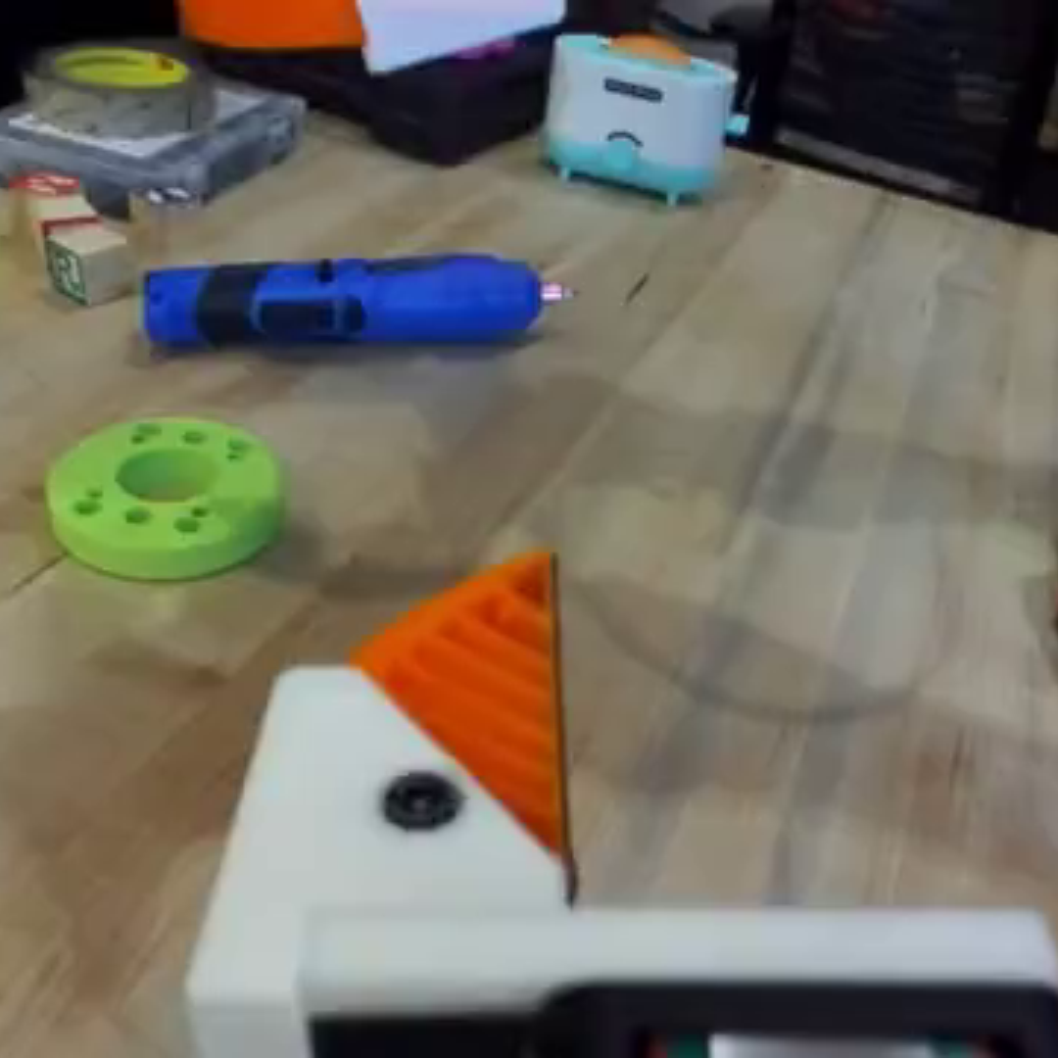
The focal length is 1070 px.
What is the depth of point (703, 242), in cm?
75.3
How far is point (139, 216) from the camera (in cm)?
61.8
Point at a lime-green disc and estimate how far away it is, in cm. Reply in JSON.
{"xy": [166, 489], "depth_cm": 43.7}
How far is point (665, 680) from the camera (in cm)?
40.1
